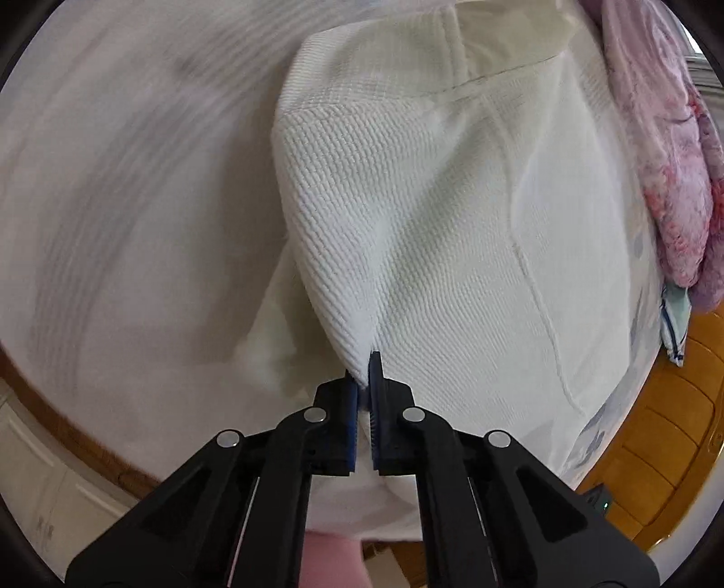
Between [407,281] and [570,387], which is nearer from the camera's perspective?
[407,281]

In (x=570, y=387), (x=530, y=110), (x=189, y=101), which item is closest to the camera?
(x=189, y=101)

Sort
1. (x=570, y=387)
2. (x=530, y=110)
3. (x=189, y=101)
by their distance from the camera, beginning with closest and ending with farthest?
(x=189, y=101), (x=530, y=110), (x=570, y=387)

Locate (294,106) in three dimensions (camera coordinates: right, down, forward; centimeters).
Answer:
(-3.3, -9.1, 11.1)

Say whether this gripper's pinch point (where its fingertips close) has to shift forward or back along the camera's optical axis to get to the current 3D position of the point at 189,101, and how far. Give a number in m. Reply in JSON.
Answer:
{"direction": "back", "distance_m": 0.029}

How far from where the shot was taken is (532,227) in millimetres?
180

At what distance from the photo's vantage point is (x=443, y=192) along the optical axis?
0.148 meters

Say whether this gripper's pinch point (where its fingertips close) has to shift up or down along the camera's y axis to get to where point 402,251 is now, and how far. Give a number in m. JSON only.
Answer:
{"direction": "up", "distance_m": 0.057}

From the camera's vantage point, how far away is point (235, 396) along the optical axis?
0.147 meters

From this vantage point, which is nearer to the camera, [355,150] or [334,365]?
[355,150]

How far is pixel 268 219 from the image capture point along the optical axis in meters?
0.131

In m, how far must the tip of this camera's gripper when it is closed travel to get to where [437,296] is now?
0.062

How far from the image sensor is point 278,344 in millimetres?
150

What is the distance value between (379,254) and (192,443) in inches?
7.04

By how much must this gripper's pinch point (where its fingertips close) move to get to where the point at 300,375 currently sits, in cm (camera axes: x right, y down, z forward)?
(-3.6, 1.4, 2.4)

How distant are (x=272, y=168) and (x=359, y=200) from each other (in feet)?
0.156

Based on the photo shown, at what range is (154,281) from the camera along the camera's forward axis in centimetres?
11.9

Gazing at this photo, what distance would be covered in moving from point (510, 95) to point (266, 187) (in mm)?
186

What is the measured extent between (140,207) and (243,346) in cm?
10.1

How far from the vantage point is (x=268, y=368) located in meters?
0.150

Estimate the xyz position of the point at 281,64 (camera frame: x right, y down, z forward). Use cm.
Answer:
(-4.6, -12.8, 11.2)

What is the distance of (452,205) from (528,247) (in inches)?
3.17

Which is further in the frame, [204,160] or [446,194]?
[446,194]

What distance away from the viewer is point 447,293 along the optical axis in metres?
0.163

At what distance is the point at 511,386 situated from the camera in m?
0.206

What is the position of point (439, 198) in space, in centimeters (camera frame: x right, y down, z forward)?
(4.4, -5.4, 14.8)

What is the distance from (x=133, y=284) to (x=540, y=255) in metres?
0.279
